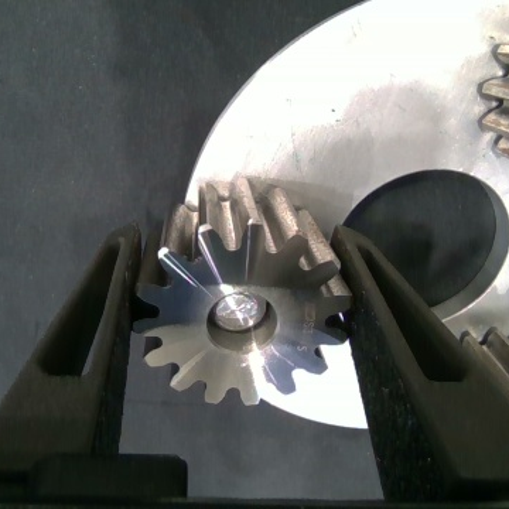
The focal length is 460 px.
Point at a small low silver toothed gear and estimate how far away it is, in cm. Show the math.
Pixel: (250, 296)
Edge pixels: (158, 256), (341, 342)
Apparent size = sqrt((341 - 158)^2 + (342 - 256)^2) = 202 px
Actual size: about 4.8 cm
Distance from the camera = focal length * actual size / apparent size = 460 * 4.8 / 202 = 10.9 cm
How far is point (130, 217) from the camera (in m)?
0.136
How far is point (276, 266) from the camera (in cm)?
9.9
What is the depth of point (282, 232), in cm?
10.1
